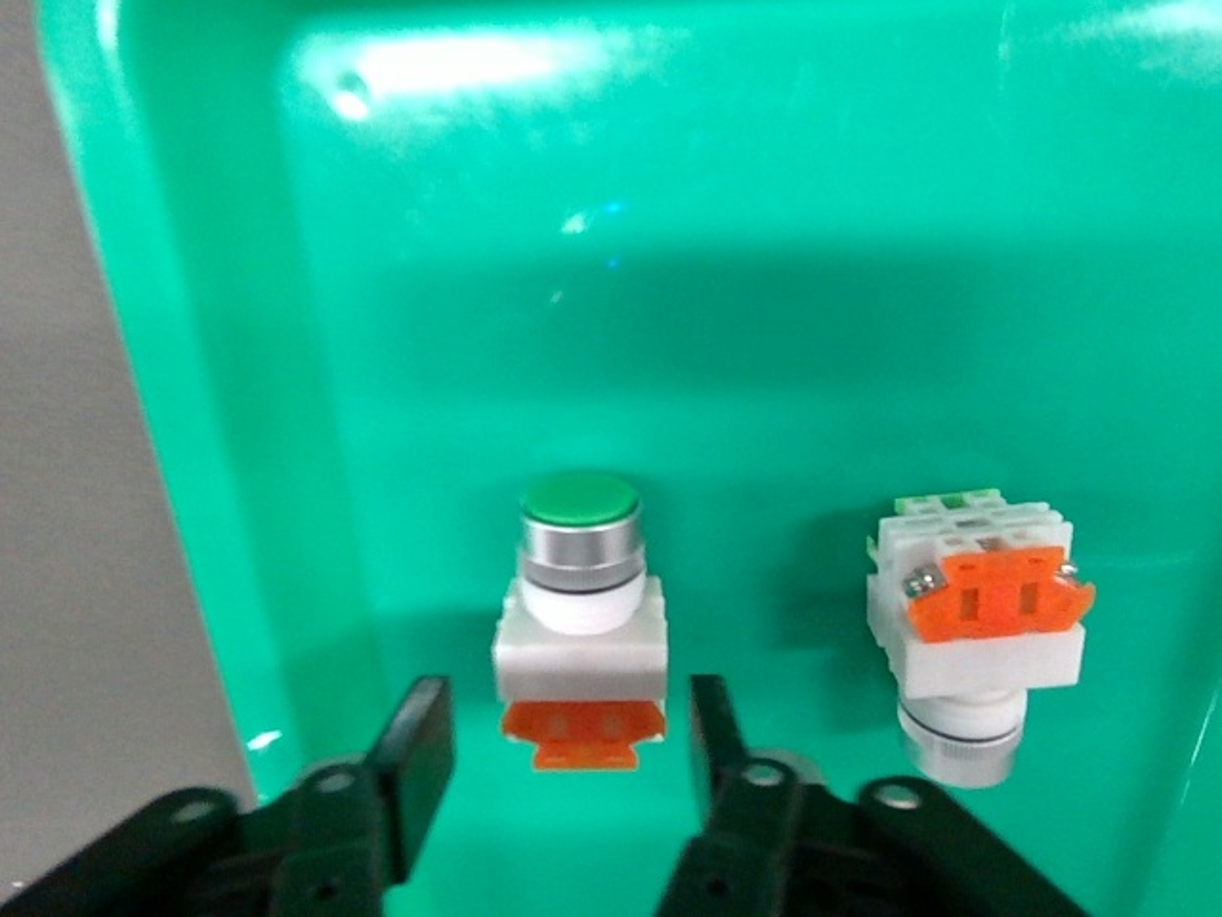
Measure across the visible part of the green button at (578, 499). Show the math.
Physical span ≈ 2.5 cm
Endpoints: (524, 499), (638, 499)
Span in the image = 638 - 524 = 114 px
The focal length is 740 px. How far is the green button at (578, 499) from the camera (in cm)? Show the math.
Distance = focal length × physical span / span in the image = 740 × 2.5 / 114 = 16.2 cm
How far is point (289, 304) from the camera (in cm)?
15.3
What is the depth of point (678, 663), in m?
0.193
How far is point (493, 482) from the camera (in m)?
0.175
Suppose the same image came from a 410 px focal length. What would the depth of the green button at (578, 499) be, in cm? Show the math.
Distance = focal length × physical span / span in the image = 410 × 2.5 / 114 = 9.0 cm
